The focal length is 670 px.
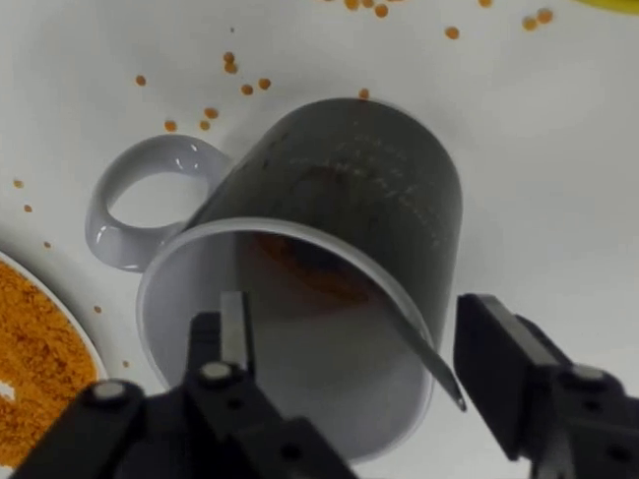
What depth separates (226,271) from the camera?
25.0 centimetres

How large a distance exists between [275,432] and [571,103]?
7.09 inches

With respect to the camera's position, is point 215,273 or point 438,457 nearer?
point 215,273

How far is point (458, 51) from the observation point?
0.778 feet

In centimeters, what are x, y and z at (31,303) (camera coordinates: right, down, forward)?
(-15.2, 3.4, 33.8)

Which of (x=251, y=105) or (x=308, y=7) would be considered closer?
(x=308, y=7)

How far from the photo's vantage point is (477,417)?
316mm

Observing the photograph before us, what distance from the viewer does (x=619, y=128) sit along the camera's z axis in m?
0.238

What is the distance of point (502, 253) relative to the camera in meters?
0.272

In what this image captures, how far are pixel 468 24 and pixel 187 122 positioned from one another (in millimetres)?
114

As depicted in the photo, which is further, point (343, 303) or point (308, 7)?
point (343, 303)

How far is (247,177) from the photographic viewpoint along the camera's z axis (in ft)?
0.681

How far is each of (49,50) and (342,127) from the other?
13.5cm

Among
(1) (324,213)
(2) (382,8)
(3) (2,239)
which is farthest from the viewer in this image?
(3) (2,239)

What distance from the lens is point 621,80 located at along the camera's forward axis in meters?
0.230

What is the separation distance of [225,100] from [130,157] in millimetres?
50

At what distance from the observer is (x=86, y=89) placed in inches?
10.99

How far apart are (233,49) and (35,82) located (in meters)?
0.096

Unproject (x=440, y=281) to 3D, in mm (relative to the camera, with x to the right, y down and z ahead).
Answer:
(35, 13, 208)

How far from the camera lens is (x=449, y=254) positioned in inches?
8.95

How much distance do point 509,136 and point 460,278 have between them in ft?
0.205

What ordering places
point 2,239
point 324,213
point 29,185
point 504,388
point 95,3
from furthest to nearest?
point 2,239 → point 29,185 → point 95,3 → point 324,213 → point 504,388

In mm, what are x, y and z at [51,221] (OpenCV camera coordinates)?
(-134, -9, 323)
